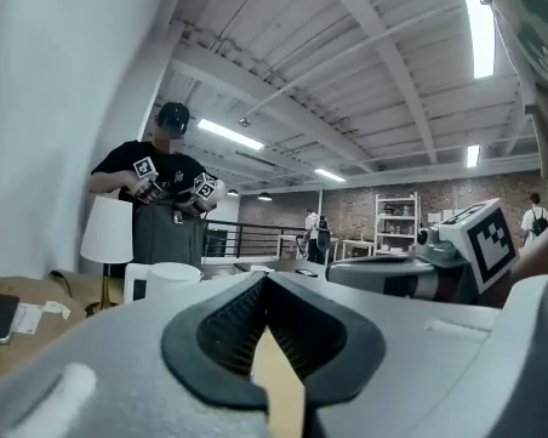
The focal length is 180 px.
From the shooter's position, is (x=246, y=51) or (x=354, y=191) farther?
(x=354, y=191)

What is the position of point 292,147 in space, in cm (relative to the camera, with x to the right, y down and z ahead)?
(47.7, -172.8, 421.1)

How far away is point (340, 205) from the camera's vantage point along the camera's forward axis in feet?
17.804

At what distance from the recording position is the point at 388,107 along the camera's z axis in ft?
7.255

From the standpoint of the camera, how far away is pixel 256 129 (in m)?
3.451

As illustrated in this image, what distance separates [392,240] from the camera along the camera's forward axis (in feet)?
13.893

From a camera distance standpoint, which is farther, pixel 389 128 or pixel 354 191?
pixel 354 191

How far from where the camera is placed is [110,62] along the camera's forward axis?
0.515 m

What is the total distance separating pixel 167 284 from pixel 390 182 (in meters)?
5.377

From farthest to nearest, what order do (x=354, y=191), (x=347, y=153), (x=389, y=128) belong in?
(x=354, y=191) → (x=347, y=153) → (x=389, y=128)

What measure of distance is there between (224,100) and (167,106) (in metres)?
2.263

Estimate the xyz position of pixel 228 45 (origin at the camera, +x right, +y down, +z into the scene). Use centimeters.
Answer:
(-48.0, -188.3, 141.8)

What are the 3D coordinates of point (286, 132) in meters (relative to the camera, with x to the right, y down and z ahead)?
(0.281, -1.756, 3.475)

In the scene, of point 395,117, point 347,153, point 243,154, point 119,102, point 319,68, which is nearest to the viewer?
point 119,102

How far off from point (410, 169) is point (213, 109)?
14.932 feet

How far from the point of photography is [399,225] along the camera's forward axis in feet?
13.401

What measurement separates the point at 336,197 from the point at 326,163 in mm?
1218

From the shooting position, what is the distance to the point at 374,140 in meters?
3.311

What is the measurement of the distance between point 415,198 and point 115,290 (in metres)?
4.878

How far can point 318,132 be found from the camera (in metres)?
2.753

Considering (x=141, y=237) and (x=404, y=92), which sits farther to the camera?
(x=404, y=92)

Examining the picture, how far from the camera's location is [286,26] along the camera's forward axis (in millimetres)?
1172

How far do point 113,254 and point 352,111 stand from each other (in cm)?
323.3
